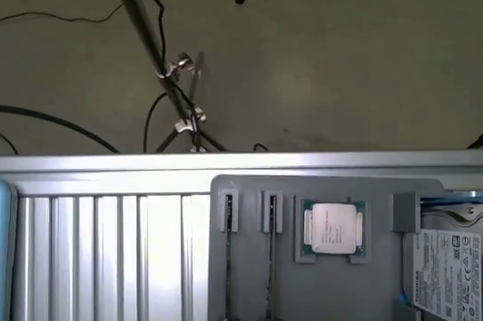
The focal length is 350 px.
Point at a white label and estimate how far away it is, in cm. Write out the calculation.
Position in the image: (447, 281)
Edge pixels: (447, 231), (447, 320)
Size in pixels = 320 - 231 = 89 px
Physical size: about 6.1 cm
Distance = focal length * physical size / size in pixels = 350 * 6.1 / 89 = 24.0 cm
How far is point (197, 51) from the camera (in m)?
1.189
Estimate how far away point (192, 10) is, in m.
1.200
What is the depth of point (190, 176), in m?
0.318
